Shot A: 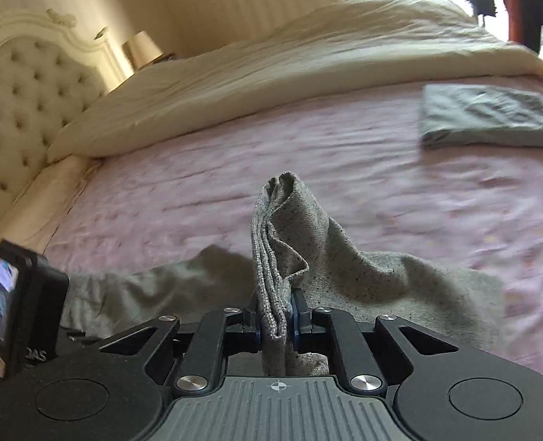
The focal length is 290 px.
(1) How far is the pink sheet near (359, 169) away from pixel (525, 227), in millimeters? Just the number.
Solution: 264
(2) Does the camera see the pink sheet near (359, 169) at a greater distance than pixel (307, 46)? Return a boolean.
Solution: False
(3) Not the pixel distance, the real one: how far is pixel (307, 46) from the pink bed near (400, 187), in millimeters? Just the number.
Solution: 751
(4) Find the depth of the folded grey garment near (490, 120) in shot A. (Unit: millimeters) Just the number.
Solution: 379
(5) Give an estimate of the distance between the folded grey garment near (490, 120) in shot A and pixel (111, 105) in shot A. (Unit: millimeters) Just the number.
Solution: 1269
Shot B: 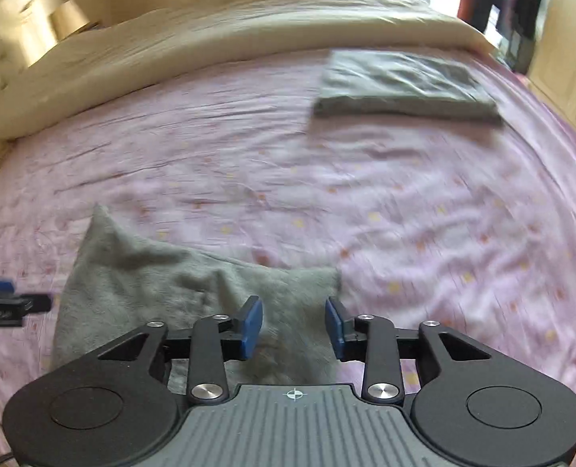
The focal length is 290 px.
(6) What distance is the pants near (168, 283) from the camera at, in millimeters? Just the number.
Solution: 249
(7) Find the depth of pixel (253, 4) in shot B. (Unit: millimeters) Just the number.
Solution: 785
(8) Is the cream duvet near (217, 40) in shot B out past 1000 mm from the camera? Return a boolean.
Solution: False
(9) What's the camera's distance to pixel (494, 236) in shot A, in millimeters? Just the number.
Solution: 275
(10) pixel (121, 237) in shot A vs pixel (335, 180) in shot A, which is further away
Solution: pixel (121, 237) in shot A
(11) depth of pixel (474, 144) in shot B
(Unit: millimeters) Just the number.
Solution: 356
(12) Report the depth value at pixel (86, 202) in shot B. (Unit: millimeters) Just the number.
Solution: 396
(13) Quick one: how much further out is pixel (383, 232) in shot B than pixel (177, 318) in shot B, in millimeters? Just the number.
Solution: 66
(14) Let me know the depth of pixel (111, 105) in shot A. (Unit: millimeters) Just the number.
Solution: 1040
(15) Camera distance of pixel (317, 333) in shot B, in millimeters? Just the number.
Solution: 212
